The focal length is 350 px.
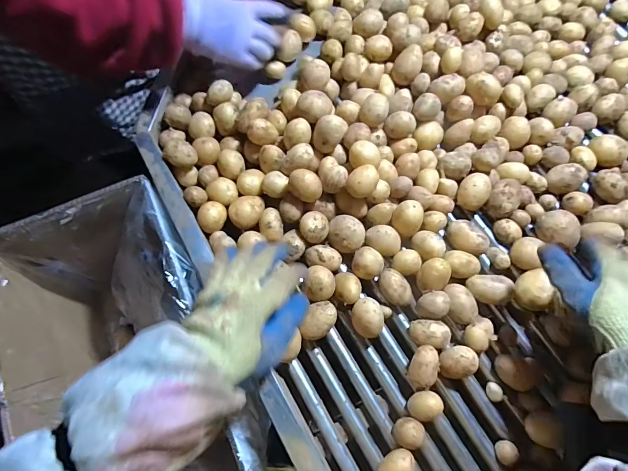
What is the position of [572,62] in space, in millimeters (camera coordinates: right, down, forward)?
(452, -303, 620)

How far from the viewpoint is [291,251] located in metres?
0.481

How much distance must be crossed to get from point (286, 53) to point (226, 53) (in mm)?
130

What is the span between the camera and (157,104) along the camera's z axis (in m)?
0.552

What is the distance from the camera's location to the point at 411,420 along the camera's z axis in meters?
0.421

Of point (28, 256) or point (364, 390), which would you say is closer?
point (364, 390)

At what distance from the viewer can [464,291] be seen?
1.556ft

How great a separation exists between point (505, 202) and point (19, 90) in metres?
0.783

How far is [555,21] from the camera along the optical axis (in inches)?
25.72

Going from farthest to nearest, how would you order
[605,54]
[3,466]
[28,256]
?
[605,54]
[28,256]
[3,466]

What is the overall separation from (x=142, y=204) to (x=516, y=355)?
539mm

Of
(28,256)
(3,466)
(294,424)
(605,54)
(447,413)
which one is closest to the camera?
(3,466)

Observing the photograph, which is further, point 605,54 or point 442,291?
point 605,54

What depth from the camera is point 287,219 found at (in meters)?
0.492

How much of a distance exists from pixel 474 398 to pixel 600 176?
38.7 cm

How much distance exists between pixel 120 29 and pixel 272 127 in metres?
0.218

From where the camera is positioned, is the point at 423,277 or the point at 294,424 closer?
the point at 294,424

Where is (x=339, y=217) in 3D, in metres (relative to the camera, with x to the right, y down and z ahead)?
(0.036, -0.026, 0.498)

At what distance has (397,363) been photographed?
466mm

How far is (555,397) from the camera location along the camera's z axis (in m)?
0.447

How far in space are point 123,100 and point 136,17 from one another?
338 mm

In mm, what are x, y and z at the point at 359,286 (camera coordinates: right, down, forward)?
(60, 68, 468)

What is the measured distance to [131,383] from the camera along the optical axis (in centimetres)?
28.1
